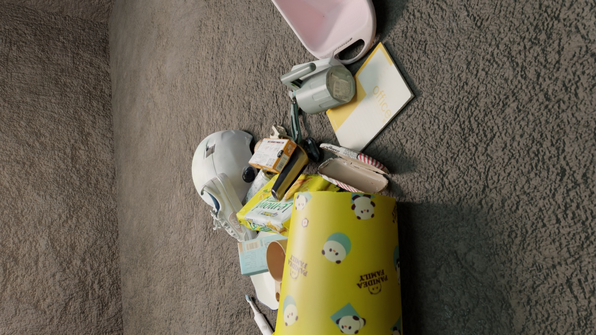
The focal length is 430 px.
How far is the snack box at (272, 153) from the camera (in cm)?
99.3
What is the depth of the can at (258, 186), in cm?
114.3
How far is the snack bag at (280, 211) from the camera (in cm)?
96.9
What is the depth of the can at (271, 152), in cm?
109.4
